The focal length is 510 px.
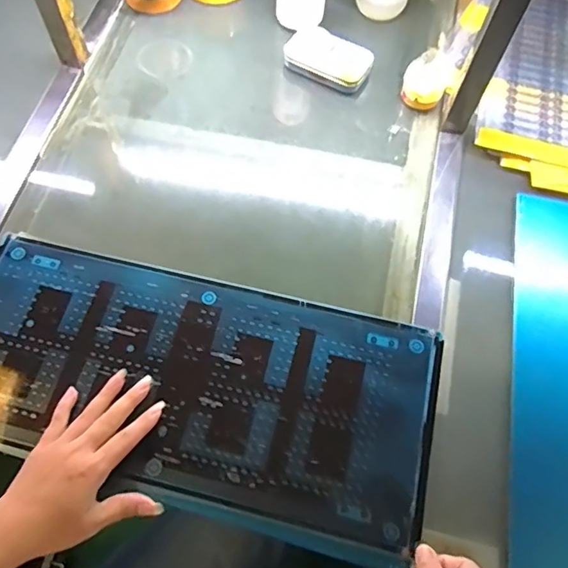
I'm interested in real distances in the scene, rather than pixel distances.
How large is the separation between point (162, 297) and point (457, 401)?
32.0 cm

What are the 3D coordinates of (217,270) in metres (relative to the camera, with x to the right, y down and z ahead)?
(-0.077, -0.015, 0.573)

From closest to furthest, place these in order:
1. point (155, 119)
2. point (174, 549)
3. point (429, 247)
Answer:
point (174, 549) → point (429, 247) → point (155, 119)

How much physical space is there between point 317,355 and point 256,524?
171 mm

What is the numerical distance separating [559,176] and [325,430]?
16.65 inches

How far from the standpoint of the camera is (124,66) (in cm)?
69.2

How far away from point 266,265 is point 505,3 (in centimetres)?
34.5

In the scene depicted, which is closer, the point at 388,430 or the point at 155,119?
the point at 388,430

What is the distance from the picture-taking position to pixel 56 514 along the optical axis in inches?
15.51

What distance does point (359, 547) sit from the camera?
44.2 cm

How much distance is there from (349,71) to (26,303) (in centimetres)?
48.6

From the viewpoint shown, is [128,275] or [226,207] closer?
[128,275]

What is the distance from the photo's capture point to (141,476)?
451 mm

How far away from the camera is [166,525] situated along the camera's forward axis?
1.744ft

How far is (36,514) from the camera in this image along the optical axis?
387 mm

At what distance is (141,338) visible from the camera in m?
0.517

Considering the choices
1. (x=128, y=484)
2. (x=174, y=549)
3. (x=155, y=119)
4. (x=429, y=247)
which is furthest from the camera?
(x=155, y=119)

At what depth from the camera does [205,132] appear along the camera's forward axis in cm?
64.0

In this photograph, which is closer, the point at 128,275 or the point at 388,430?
the point at 388,430

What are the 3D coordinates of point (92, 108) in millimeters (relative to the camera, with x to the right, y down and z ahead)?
(-248, -225, 655)

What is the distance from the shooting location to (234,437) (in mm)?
477

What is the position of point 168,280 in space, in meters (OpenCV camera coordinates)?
(-0.126, -0.003, 0.543)

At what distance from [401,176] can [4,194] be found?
1.544 feet
